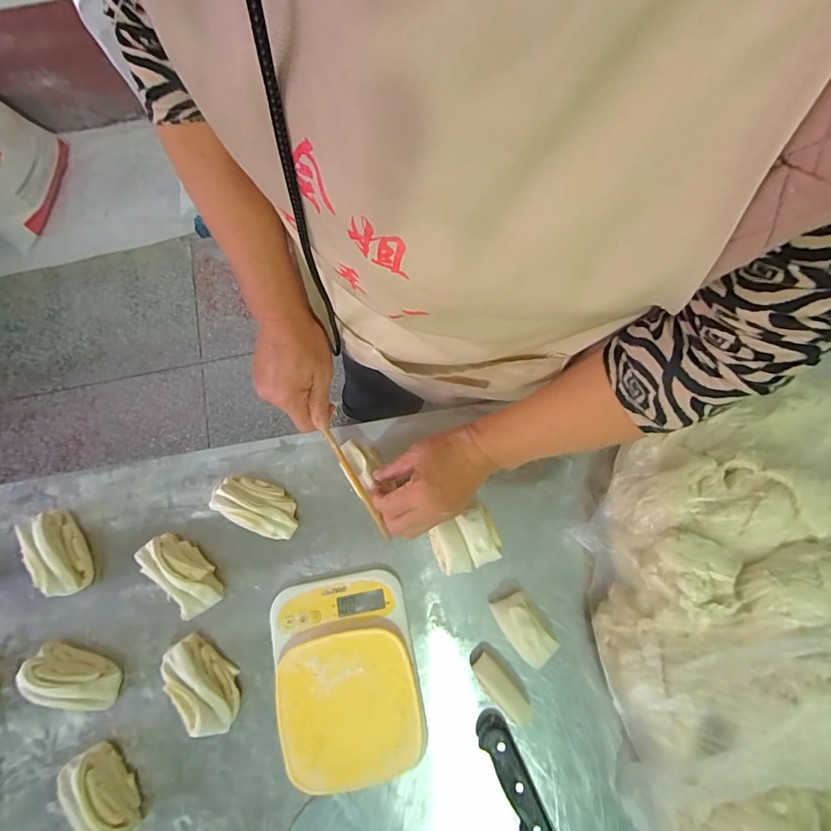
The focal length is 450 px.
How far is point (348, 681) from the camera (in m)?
0.463
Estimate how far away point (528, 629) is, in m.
0.460
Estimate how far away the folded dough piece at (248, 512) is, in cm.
51.5
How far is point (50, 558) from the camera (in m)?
0.483
